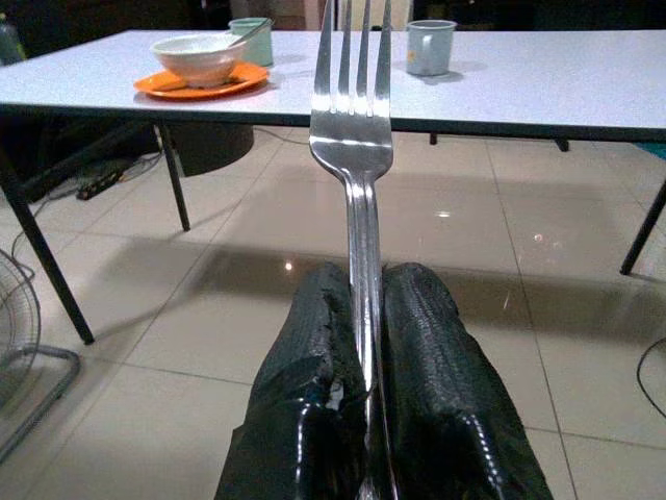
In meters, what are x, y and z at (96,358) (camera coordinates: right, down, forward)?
(-0.613, 0.282, 1.070)

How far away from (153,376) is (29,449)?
0.892ft

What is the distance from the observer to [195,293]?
4.057 ft

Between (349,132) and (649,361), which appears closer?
(349,132)

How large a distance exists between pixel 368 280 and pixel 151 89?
68.4 cm

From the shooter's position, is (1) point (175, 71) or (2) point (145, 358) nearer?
(1) point (175, 71)

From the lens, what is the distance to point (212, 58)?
637 mm

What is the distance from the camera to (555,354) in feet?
3.465

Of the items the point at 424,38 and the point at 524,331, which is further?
the point at 524,331

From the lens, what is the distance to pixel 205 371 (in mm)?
1025

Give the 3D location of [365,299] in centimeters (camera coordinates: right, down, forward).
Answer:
(0.6, 1.1, 9.2)

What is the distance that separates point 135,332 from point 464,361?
1222mm

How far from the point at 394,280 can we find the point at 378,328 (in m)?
0.011

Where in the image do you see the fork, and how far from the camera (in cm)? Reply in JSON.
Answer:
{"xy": [353, 116], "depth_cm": 13.2}

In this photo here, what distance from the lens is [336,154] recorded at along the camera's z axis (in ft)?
0.409

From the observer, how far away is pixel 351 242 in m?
0.104

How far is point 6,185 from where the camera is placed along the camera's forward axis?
0.847 m

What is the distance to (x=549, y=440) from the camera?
88.4 centimetres
